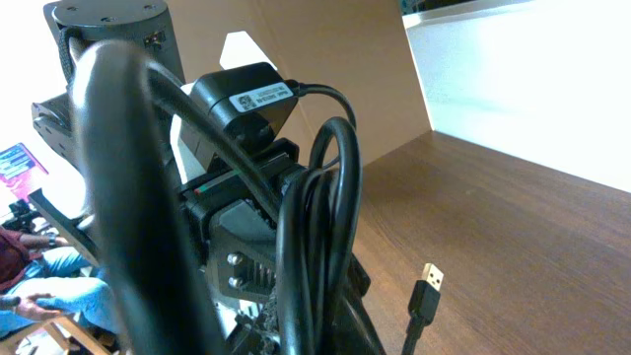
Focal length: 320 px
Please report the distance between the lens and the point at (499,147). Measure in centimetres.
Looks like 87.9 cm.

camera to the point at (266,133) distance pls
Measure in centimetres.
I'd say 17.3 cm.

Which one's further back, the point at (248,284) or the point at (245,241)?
The point at (248,284) is the farther one.

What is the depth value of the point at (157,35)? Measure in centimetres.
Estimated at 18.3 cm.

